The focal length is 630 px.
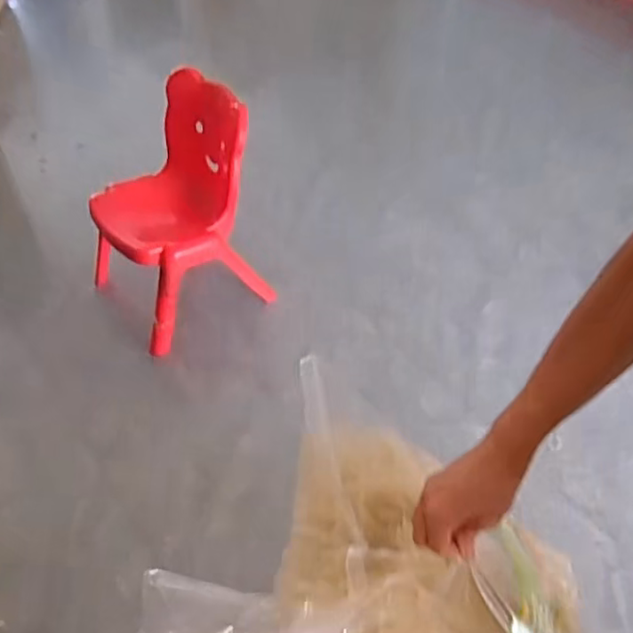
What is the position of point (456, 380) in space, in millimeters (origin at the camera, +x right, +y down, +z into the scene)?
(339, 162, 1485)

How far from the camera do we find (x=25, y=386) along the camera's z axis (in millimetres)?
1472

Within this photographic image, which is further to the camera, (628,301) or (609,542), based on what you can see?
(609,542)

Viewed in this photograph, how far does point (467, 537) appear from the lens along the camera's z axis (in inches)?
21.11

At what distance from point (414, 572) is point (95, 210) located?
1294 millimetres

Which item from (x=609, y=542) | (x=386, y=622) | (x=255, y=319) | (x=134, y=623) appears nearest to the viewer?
(x=386, y=622)

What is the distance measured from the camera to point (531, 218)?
84.38 inches

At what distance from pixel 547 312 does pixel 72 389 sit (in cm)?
120.1

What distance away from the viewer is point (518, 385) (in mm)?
1433

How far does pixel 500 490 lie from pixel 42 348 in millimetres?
1262

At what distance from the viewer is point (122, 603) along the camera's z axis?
1122mm

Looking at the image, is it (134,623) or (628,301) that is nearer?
(628,301)

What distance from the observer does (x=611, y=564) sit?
1.163 metres

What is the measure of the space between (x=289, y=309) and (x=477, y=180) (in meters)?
0.882

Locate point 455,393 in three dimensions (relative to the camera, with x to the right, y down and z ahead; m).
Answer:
(0.328, 0.189, 1.443)

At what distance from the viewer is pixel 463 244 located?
200.5 centimetres

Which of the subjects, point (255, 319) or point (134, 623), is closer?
point (134, 623)

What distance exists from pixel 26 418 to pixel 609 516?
132.5cm

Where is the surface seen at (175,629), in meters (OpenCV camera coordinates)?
(-0.213, 0.478, 0.895)

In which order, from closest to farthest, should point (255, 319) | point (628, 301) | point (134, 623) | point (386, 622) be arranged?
point (628, 301) < point (386, 622) < point (134, 623) < point (255, 319)

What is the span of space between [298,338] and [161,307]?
1.160 feet

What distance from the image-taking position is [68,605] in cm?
111.3

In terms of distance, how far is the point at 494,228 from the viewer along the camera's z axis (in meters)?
2.072
